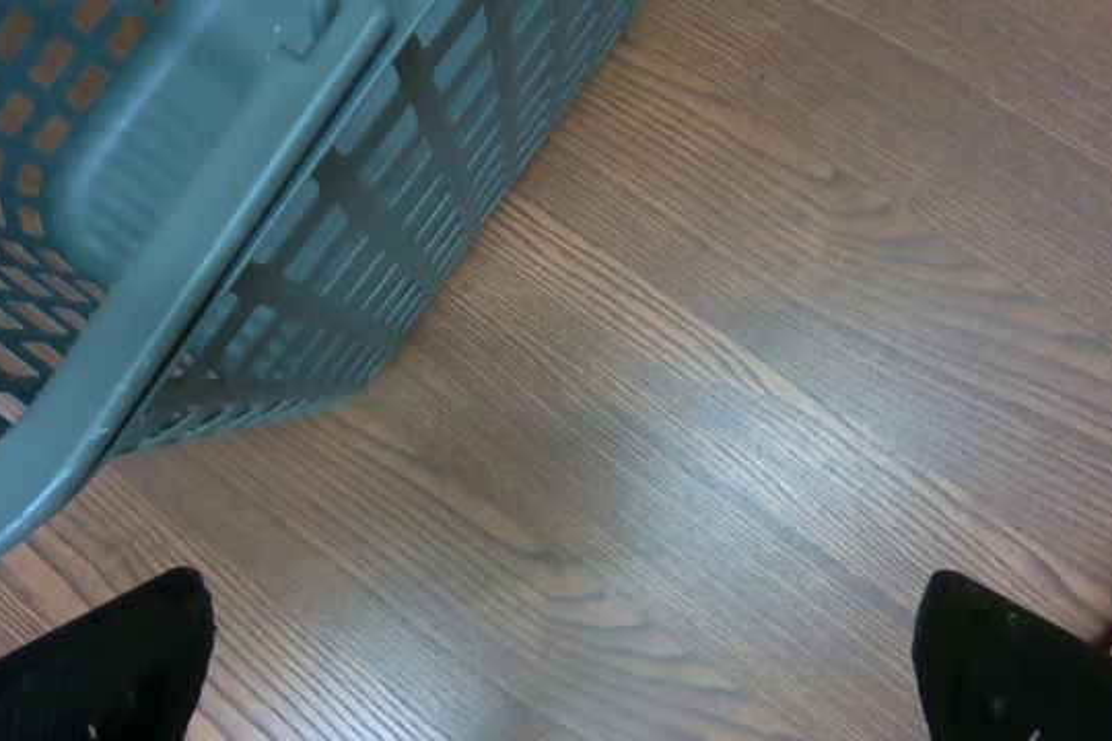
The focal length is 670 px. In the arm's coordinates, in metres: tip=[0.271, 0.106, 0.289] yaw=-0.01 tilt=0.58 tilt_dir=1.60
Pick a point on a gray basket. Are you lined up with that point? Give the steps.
Gray basket: at (126, 155)
Spot straight below the gripper: (565, 491)
Gap right in the picture: about -0.271 m
Gap up in the picture: about 0.202 m
Picture right, in the arm's axes = (cos(yaw), sin(yaw)) = (cos(-0.01), sin(-0.01)) = (1.000, -0.010)
Picture up, in the arm's axes = (-sin(yaw), cos(yaw)) = (0.010, 1.000)
Move = gap right * picture right + gap up * picture up = -0.271 * (1.000, -0.010) + 0.202 * (0.010, 1.000) = (-0.269, 0.205) m
Goal = tip + move = (0.271, 0.106) + (-0.269, 0.205) = (0.002, 0.311) m
Length of the move = sqrt((-0.269)^2 + 0.205^2) = 0.338 m
Lined up (within 0.02 m)? 0.338 >= 0.02, so no
